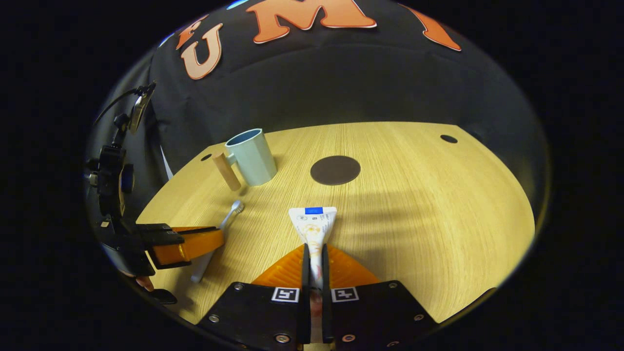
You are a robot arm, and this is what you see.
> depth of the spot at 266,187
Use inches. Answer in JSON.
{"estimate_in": 10.6}
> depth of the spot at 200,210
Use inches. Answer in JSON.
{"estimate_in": 10.1}
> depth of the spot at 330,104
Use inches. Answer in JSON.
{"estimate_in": 16.0}
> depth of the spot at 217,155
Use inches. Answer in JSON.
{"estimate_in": 7.9}
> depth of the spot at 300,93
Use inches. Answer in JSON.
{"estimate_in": 15.6}
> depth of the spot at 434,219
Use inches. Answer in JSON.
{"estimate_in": 5.8}
